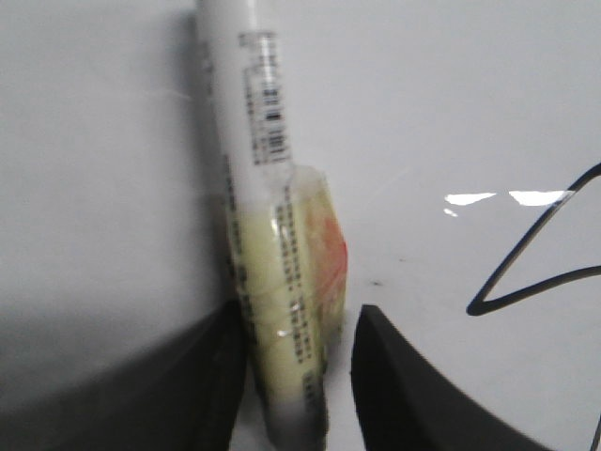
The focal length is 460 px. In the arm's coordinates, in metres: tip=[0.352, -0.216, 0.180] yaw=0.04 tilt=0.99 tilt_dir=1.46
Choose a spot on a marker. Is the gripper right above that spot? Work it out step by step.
Marker: pixel (286, 241)
Spot straight below the gripper: (299, 338)
Error right in the image ≈ -0.012 m
Error up in the image ≈ 0.008 m
Image right, in the arm's axes = (cos(yaw), sin(yaw)) = (cos(0.04), sin(0.04)) = (0.999, 0.040)
Image up, in the arm's axes = (-sin(yaw), cos(yaw)) = (-0.040, 0.999)
Move = error right × image right + error up × image up = -0.012 × (0.999, 0.040) + 0.008 × (-0.040, 0.999) = (-0.012, 0.008) m
Target = tip + move = (0.352, -0.216) + (-0.012, 0.008) = (0.340, -0.208) m
Distance to move = √((-0.012)² + 0.008²) = 0.014 m
Lined up (within 0.02 m)? 0.014 < 0.02, so yes
